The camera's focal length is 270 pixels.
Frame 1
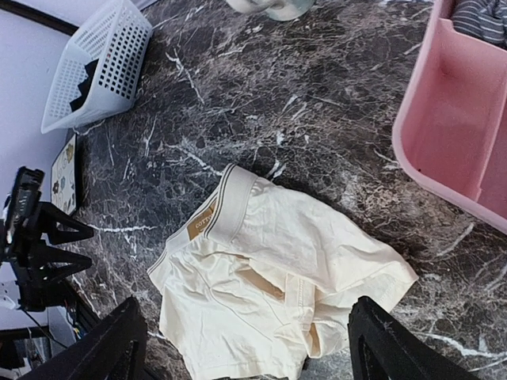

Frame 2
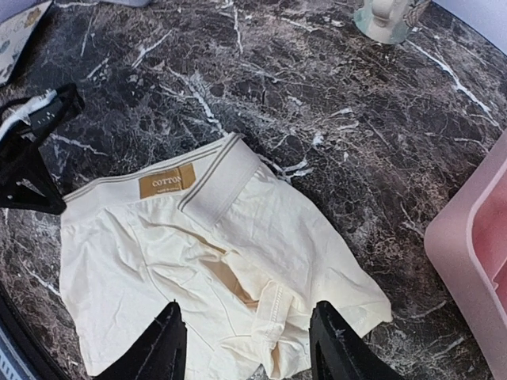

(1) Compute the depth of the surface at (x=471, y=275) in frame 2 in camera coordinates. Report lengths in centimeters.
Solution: 14.0 cm.
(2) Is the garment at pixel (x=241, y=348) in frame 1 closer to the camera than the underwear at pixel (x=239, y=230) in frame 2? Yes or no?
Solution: No.
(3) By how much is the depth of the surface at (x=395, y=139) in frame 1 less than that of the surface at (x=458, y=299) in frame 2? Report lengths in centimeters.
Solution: 4.1 cm.
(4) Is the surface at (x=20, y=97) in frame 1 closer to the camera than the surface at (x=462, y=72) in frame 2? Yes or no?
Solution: No.
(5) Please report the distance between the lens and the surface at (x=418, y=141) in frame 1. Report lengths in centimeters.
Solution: 19.5 cm.
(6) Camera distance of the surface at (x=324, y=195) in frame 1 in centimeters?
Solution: 24.8 cm.
